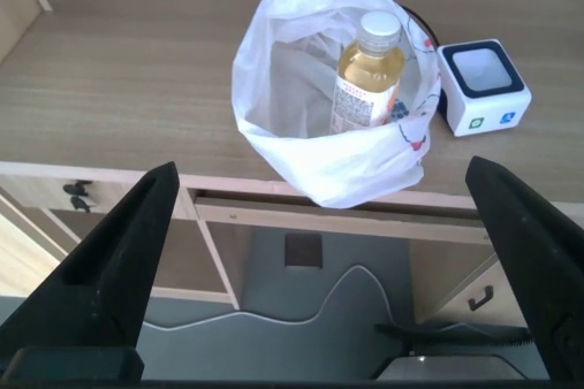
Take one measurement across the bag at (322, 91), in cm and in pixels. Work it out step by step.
Real size: about 23.2 cm
Edge pixels: (232, 91), (439, 91)
Size in the image = 439 - 232 = 207 px
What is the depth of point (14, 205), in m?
0.60
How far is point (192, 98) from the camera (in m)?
0.51
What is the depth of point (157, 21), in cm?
61.2
